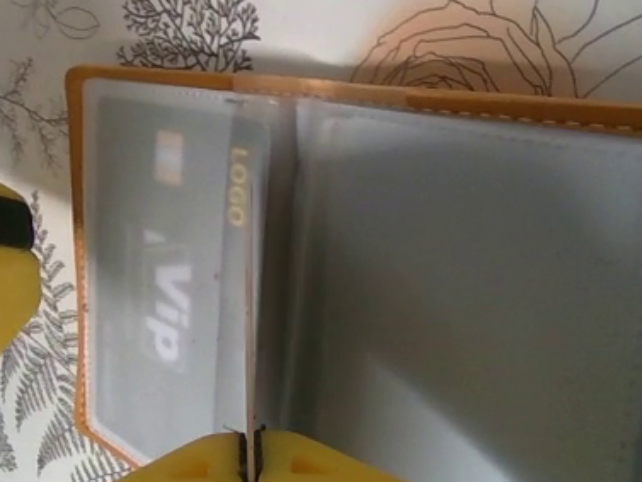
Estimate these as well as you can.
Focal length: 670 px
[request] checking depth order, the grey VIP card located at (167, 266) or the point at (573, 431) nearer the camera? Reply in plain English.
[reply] Checking the grey VIP card located at (167, 266) against the point at (573, 431), the one with less depth is the point at (573, 431).
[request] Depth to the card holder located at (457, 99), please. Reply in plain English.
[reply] The depth of the card holder located at (457, 99) is 10.6cm.
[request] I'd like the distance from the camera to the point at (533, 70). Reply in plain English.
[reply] Relative to the camera, the point at (533, 70) sits at a depth of 10.0cm.
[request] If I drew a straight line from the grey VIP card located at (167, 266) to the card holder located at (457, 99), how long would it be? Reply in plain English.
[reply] The distance from the grey VIP card located at (167, 266) to the card holder located at (457, 99) is 7.5cm.
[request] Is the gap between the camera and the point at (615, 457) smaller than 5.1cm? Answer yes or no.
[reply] No
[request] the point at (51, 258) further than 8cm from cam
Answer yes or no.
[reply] Yes
